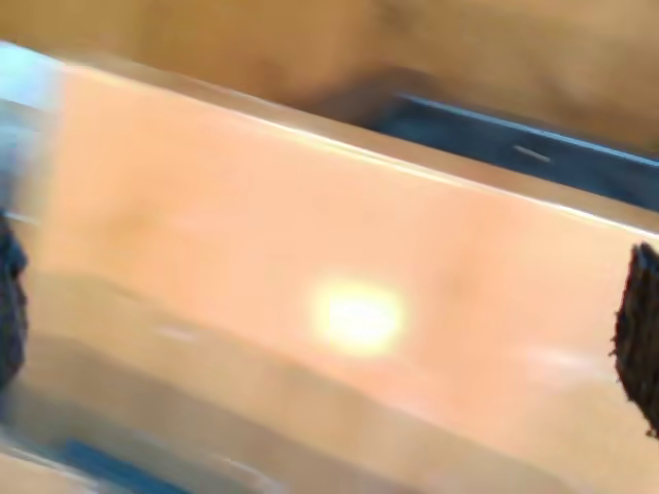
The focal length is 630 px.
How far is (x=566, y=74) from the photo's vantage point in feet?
1.41

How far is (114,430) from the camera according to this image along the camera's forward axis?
15.38 inches

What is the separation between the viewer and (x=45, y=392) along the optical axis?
39.4 cm

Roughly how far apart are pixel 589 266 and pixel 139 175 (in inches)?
9.02

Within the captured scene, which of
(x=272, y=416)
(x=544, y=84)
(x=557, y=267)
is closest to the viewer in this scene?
(x=557, y=267)

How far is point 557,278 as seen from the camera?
0.977ft

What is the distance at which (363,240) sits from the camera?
31.4cm

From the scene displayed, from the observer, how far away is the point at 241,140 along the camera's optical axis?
31.3 cm

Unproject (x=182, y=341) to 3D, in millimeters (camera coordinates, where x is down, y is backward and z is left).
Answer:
(55, -359, 88)

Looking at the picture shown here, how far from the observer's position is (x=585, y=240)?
28.9cm

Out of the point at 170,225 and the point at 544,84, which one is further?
the point at 544,84

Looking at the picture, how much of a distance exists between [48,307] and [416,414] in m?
0.22

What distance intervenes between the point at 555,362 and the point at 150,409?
0.23 m

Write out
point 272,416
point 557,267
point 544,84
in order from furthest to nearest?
point 544,84
point 272,416
point 557,267

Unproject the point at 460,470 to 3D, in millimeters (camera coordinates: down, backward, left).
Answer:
(123, -343, -67)

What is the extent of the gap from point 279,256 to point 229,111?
3.06 inches

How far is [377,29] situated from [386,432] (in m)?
0.28

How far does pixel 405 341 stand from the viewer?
32.6 cm

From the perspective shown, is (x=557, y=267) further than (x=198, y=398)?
No

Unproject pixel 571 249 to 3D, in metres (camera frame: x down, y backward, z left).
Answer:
(0.002, -0.292, -0.109)

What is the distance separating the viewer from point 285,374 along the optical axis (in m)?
0.35

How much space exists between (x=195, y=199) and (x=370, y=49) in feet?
0.66

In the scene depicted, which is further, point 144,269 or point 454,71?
point 454,71
